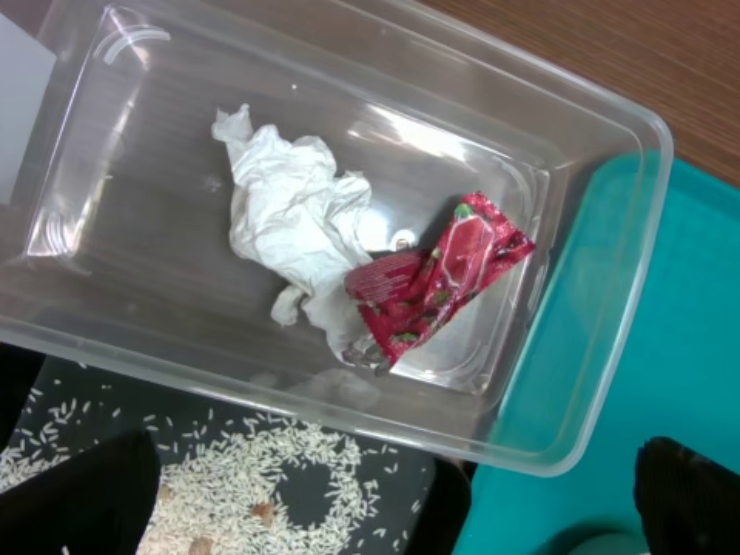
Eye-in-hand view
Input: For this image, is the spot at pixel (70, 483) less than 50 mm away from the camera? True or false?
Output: false
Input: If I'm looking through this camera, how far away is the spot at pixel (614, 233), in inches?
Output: 10.1 in
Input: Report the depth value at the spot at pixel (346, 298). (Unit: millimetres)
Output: 282 mm
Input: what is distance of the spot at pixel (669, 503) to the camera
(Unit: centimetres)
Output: 8.1 cm
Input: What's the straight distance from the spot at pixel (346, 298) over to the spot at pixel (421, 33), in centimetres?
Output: 14.0 cm
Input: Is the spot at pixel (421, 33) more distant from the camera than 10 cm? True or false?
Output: true
